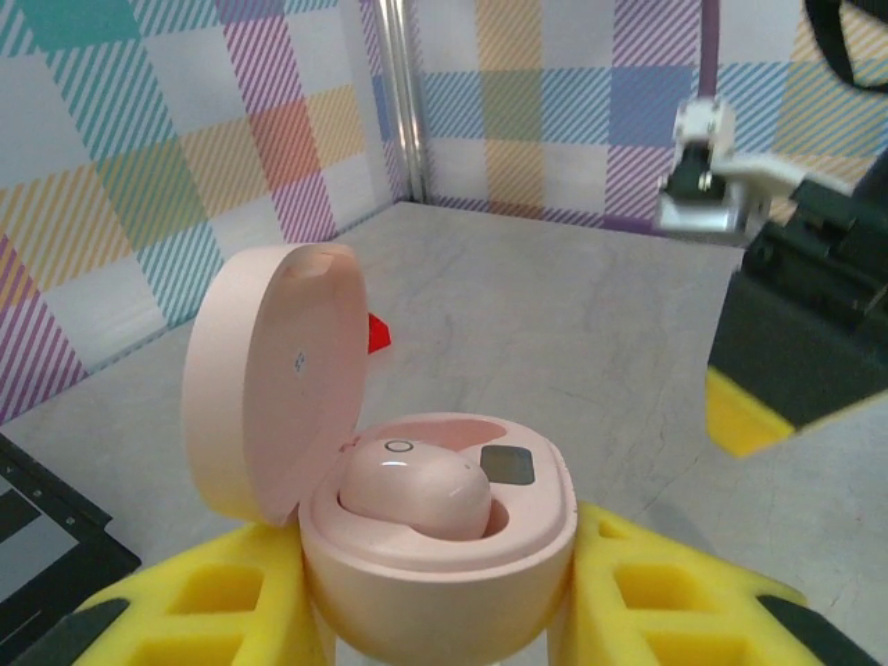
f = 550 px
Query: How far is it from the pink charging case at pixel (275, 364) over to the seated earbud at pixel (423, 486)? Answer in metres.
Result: approx 0.026 metres
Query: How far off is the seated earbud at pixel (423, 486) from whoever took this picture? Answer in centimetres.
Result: Its depth is about 6.9 centimetres.
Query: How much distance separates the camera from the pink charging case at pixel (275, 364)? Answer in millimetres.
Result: Looks like 74 millimetres.
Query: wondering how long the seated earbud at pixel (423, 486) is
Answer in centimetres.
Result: Roughly 2.0 centimetres at its longest.
